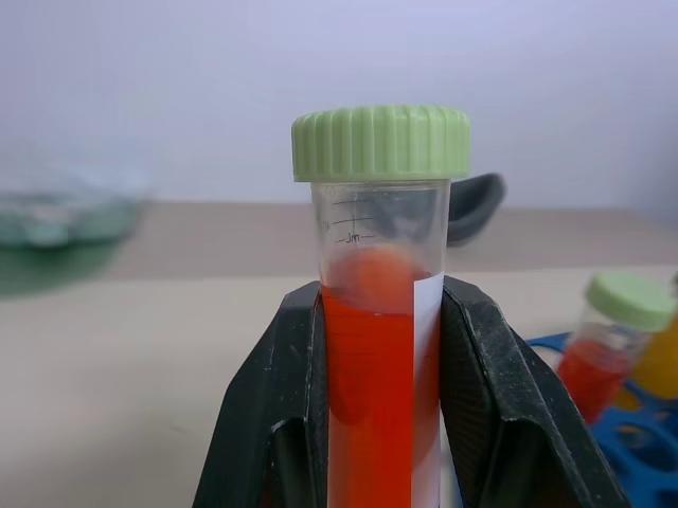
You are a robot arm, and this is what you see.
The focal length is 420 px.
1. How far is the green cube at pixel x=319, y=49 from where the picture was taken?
No green cube in view
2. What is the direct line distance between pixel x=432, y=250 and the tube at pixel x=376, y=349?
Around 2.1cm
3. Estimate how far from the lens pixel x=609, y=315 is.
Around 18.9cm
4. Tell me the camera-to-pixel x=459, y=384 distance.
Around 7.1cm
